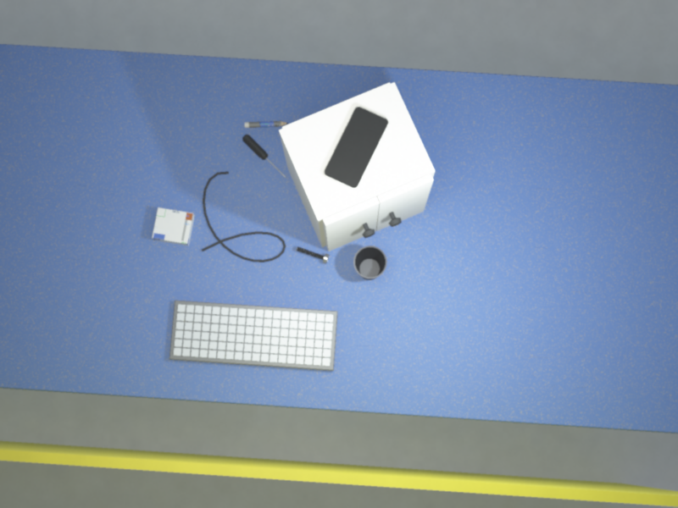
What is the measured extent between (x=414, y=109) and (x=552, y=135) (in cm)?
31.4

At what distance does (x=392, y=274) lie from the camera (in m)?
2.44

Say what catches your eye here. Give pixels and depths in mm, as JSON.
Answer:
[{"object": "box", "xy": [173, 226], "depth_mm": 2442}]

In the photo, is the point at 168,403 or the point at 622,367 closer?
the point at 622,367

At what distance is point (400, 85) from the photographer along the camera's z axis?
2.52 m

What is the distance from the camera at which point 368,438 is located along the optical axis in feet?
9.89

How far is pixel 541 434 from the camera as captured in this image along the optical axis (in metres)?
3.01

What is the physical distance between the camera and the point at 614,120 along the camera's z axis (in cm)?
249.9

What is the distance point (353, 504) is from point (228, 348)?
31.43 inches

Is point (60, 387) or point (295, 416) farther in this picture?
point (295, 416)

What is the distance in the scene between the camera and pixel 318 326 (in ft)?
7.91

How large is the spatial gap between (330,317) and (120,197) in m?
0.54

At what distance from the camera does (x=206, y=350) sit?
240.4 cm

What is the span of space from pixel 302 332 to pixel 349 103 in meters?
0.52

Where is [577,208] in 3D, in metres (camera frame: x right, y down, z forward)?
(0.530, -0.101, 2.465)

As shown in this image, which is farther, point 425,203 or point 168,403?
point 168,403

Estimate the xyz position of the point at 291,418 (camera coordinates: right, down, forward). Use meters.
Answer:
(-0.131, 0.450, 3.026)

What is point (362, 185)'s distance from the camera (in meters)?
2.17
